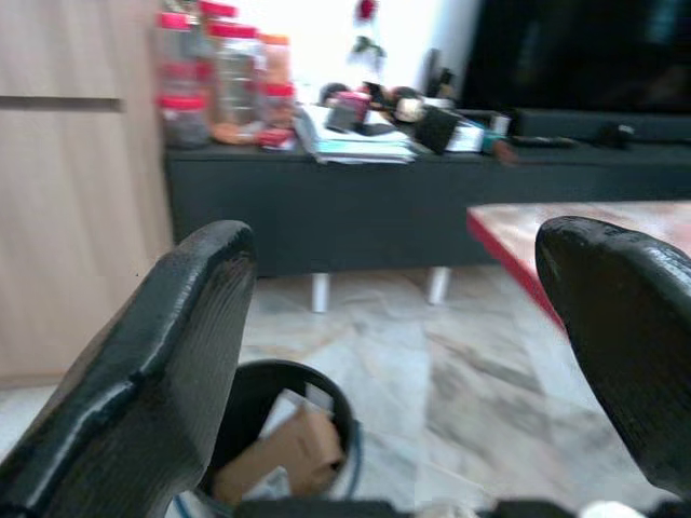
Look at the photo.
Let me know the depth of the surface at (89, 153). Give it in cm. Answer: 77 centimeters.
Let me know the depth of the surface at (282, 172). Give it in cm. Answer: 100 centimeters.
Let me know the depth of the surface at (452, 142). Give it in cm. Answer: 108 centimeters.
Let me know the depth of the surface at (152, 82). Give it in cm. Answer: 91 centimeters.
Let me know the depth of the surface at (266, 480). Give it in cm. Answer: 76 centimeters.
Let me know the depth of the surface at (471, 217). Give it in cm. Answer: 45 centimeters.
